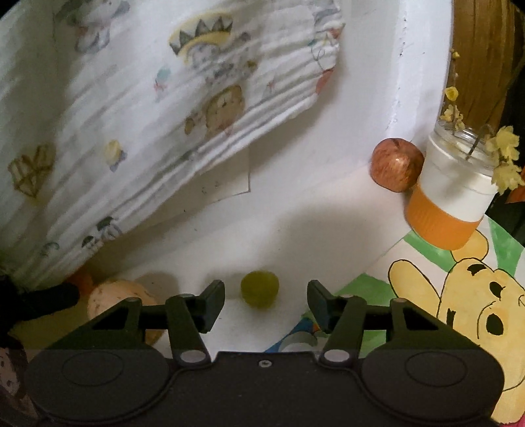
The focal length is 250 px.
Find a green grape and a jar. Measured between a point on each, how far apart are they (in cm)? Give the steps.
Green grape: at (259, 286), depth: about 16.2 cm
Jar: at (454, 190), depth: about 15.4 cm
Gap across the image: about 17.2 cm
Depth gap = 16.2 - 15.4 = 0.8 cm
Total distance = sqrt(gap across the image^2 + depth gap^2) = sqrt(17.2^2 + 0.8^2) = 17.2 cm
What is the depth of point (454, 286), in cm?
16.5
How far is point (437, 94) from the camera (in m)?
0.207
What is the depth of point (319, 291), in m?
0.105
